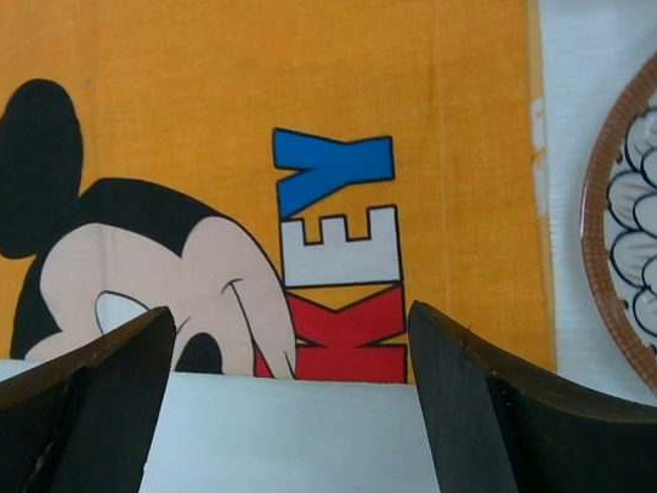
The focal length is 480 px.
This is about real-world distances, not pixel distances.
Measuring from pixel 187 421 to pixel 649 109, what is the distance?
0.303m

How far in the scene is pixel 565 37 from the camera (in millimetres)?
244

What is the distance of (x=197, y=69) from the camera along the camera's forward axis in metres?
0.322

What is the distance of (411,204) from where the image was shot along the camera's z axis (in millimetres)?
264

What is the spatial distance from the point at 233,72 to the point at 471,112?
0.154 metres

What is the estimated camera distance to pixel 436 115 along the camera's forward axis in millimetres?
263

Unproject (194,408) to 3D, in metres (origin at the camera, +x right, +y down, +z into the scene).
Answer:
(-0.087, 0.106, 0.307)

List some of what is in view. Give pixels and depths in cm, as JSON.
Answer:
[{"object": "patterned plate", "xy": [645, 215], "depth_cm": 21.1}]

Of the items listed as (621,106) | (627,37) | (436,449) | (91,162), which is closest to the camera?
(436,449)

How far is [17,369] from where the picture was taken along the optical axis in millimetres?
374

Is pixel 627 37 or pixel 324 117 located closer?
pixel 627 37

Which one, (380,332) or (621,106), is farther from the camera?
(380,332)

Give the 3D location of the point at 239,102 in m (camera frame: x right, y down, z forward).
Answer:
(-0.057, -0.092, 0.308)

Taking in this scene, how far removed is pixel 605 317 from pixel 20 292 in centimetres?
40.7

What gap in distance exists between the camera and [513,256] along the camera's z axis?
0.243 metres

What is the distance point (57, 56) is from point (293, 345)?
0.303 metres

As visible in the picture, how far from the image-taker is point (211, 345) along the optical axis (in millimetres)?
305

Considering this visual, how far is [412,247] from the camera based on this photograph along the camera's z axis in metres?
0.262
